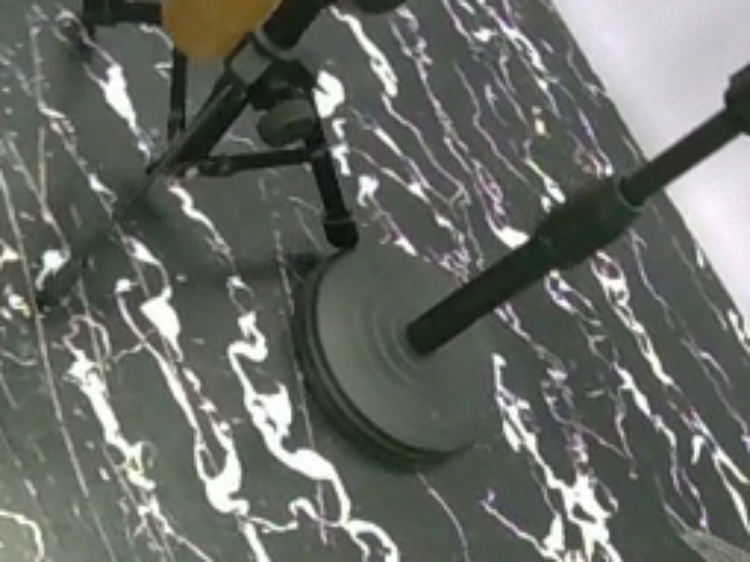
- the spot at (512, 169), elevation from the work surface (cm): 0.0
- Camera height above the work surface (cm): 36.6
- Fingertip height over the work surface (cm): 25.0
